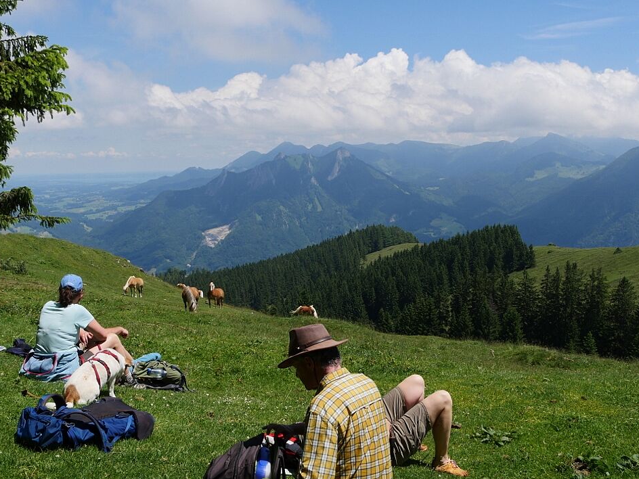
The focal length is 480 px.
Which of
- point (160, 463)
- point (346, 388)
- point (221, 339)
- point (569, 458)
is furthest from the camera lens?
point (221, 339)

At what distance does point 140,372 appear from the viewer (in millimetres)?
13665

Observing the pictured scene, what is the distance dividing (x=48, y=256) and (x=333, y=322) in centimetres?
3489

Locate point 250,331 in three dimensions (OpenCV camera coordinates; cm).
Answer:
(-440, 580, 3012)

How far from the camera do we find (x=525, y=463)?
33.1 feet

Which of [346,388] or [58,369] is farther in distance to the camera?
[58,369]

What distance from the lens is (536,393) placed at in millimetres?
15867

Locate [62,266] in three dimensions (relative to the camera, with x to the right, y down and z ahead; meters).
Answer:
(-28.48, 3.00, 52.20)

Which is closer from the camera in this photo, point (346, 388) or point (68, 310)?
point (346, 388)

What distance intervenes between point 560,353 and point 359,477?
26.7 meters

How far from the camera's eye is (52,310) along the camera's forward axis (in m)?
11.3

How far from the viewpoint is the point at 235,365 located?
59.1ft

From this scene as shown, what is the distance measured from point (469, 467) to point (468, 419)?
3260 mm

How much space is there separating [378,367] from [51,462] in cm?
1464

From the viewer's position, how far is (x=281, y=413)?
1232cm

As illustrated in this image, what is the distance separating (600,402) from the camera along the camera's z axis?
1442 centimetres

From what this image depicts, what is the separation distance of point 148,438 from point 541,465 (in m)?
7.90

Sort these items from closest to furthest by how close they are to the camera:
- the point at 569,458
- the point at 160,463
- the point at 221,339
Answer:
the point at 160,463 < the point at 569,458 < the point at 221,339

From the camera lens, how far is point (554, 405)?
46.8 ft

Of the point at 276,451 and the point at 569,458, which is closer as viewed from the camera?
the point at 276,451

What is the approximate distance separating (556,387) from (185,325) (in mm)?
19395

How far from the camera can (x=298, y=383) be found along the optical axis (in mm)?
16991

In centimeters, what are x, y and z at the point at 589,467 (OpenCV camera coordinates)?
(542, 459, 985)
